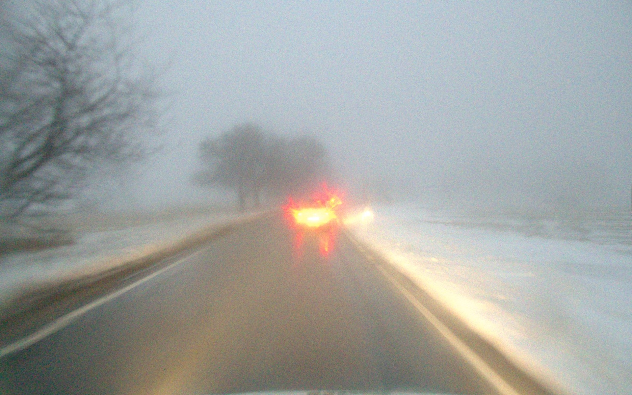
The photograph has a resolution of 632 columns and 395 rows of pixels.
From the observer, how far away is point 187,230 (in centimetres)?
2135

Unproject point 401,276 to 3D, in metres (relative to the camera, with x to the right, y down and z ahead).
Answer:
(1.59, 1.55, 10.56)

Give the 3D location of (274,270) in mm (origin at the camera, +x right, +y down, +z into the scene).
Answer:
(-960, 1488, 10898)

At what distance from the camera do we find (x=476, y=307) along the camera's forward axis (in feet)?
23.1

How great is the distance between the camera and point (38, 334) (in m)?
5.91

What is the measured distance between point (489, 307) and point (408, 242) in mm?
10304

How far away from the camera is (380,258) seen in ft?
43.2

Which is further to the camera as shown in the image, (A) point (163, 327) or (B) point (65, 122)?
(B) point (65, 122)

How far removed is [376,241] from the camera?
56.6 feet

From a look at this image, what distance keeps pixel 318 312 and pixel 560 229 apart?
824 inches

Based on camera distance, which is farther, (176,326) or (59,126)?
(59,126)

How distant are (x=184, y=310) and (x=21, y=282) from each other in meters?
3.48

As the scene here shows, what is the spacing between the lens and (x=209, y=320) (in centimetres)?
672

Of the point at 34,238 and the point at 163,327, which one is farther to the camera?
the point at 34,238

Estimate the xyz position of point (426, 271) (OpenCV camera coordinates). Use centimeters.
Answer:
(201, 140, 1017)

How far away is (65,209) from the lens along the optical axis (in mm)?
17486

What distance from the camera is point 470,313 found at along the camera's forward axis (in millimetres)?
6873

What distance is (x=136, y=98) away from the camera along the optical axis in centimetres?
1453

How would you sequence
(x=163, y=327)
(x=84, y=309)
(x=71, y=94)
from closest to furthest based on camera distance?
(x=163, y=327), (x=84, y=309), (x=71, y=94)

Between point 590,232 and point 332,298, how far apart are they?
777 inches

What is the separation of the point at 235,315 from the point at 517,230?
2044 cm

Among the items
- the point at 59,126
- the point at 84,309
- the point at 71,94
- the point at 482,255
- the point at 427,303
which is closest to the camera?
the point at 84,309

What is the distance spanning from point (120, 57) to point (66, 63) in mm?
2378
